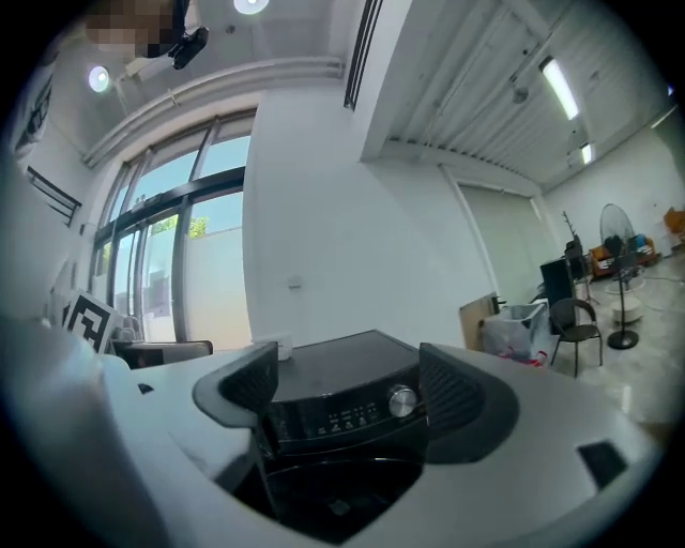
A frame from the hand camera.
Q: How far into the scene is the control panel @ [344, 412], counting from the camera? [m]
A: Its depth is about 0.256 meters.
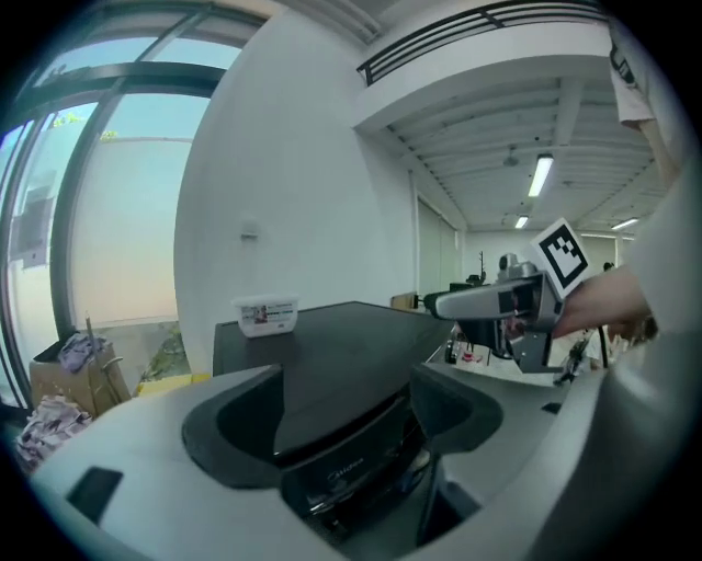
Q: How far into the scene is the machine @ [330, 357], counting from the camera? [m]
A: Its depth is about 0.296 meters.
